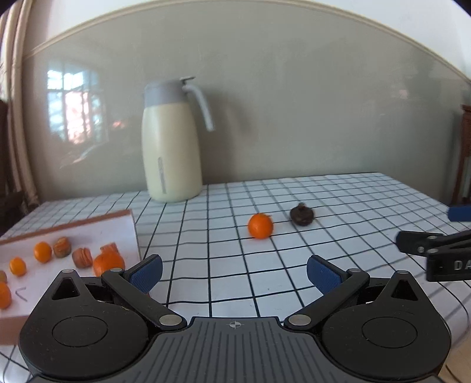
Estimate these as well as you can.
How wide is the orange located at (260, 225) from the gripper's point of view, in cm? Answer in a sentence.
To grasp the orange located at (260, 225), the gripper must open about 3.9 centimeters.
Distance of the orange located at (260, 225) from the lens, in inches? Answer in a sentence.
The distance from the camera to the orange located at (260, 225) is 12.7 inches.
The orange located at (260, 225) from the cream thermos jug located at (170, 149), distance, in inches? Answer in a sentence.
A straight line from the orange located at (260, 225) to the cream thermos jug located at (170, 149) would be 10.2 inches long.
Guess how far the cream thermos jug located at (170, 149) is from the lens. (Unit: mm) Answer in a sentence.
Relative to the camera, the cream thermos jug located at (170, 149) sits at a depth of 445 millimeters.
